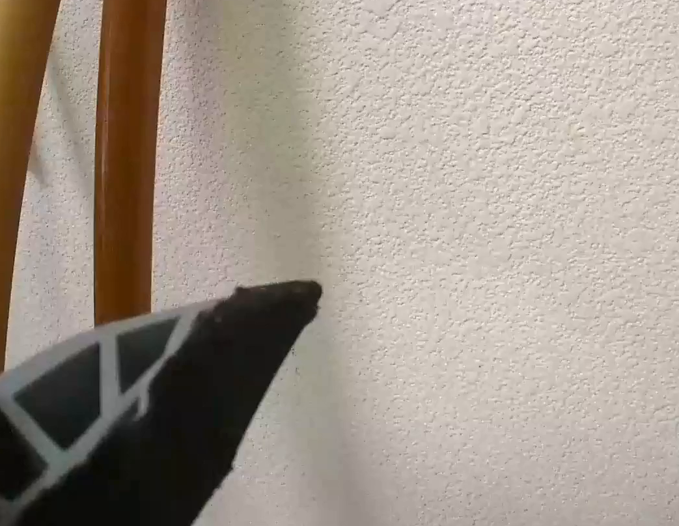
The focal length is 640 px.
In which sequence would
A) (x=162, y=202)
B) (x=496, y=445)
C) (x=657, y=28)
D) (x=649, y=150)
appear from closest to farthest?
(x=657, y=28) → (x=649, y=150) → (x=496, y=445) → (x=162, y=202)

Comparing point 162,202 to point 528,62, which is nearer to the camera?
point 528,62

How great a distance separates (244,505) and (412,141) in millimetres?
423

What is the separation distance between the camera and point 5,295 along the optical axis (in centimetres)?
35.9

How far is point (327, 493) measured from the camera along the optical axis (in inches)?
21.91

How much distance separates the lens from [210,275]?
19.55 inches

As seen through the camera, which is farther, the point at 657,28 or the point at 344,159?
the point at 344,159

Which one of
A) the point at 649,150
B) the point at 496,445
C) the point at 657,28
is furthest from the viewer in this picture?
the point at 496,445

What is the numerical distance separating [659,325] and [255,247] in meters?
0.269

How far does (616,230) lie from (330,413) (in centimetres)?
27.2

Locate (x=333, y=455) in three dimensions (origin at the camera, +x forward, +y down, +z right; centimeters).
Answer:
(52.6, 15.0, -0.6)

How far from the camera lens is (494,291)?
37.2 cm

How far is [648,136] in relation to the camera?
0.921 feet

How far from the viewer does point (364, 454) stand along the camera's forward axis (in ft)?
1.662

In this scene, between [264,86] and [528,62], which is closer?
[528,62]

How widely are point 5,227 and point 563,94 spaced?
28.9 cm

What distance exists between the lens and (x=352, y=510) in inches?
21.77

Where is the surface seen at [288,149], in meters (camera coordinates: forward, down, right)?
(0.404, -0.068, -0.034)

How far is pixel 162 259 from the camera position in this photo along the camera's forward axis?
0.514 metres

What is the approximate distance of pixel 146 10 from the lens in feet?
1.062

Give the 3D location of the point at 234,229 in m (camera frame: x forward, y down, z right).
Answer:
(0.462, -0.022, -0.073)

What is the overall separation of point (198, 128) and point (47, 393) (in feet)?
1.209

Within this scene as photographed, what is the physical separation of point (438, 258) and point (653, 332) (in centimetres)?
13.2
